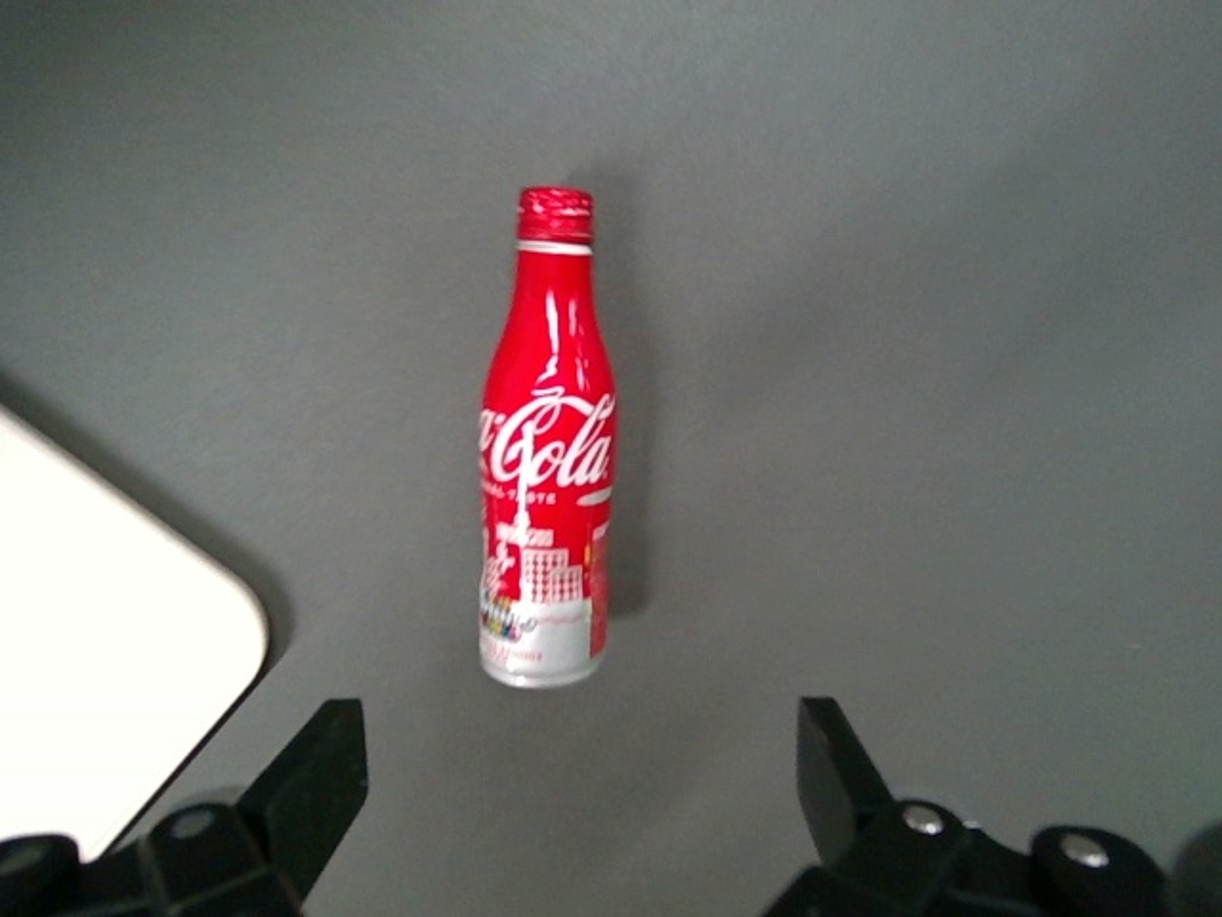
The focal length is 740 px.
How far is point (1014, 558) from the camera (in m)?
0.335
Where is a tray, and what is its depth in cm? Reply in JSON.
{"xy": [96, 612], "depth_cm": 31.8}
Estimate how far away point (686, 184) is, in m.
0.289
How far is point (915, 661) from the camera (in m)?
0.345
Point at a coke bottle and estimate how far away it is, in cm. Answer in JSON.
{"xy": [547, 449], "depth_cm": 26.1}
